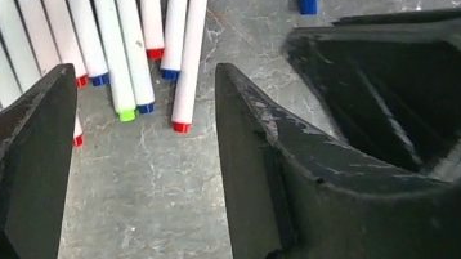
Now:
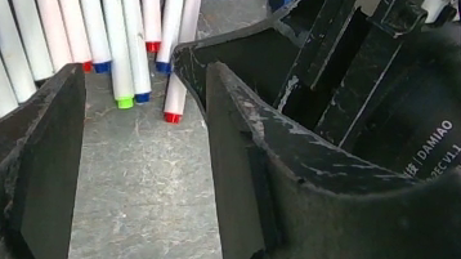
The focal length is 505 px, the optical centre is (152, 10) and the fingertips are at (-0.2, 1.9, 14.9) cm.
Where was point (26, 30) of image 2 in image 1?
[13, 49]
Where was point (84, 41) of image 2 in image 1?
[77, 55]
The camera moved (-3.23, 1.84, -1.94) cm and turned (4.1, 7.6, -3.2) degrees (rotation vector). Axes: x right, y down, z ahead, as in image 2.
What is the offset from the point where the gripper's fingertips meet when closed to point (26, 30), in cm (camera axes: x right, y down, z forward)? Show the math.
Match in image 1: (13, 49)
Lens distortion: small
With the camera's turn undone = (13, 49) rotated by (-4.1, -7.6, 3.2) degrees = (-67, 78)
Disparity in x = -67 − 26 = -93 px
Pixels from centre = -67 − 152 = -219 px
Depth = (focal length × move right − pixels from centre × move ahead) / disparity = (505 × (-3.23) − (-219) × (-1.94)) / (-93) = (-1631.15 − 424.86) / (-93) = -2056.01 / (-93) = 22.1 cm
Right of the camera = (x − centre x) × depth / focal length = (26 − 152) × 22.1 / 505 = -5.5 cm
Down from the camera = (y − centre y) × depth / focal length = (30 − 10) × 22.1 / 505 = 0.9 cm
Offset = (right, down, depth) − fingertips = (-5.5, 0.9, 22.1) − (-0.2, 1.9, 14.9) = (-5.3, -1.0, 7.2) cm
If I closed now, would that point be between the fingertips? no
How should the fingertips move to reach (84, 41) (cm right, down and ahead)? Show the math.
Match in image 1: (77, 55)
Lens distortion: small
With the camera's turn undone = (77, 55) rotated by (-4.1, -7.6, 3.2) degrees = (2, 87)
Disparity in x = 2 − 84 = -82 px
Pixels from centre = 2 − 152 = -150 px
Depth = (focal length × move right − pixels from centre × move ahead) / disparity = (505 × (-3.23) − (-150) × (-1.94)) / (-82) = (-1631.15 − 291) / (-82) = -1922.15 / (-82) = 23.4 cm
Right of the camera = (x − centre x) × depth / focal length = (84 − 152) × 23.4 / 505 = -3.2 cm
Down from the camera = (y − centre y) × depth / focal length = (41 − 10) × 23.4 / 505 = 1.4 cm
Offset = (right, down, depth) − fingertips = (-3.2, 1.4, 23.4) − (-0.2, 1.9, 14.9) = (-3.0, -0.5, 8.5) cm
If I closed now, would that point be between the fingertips? no
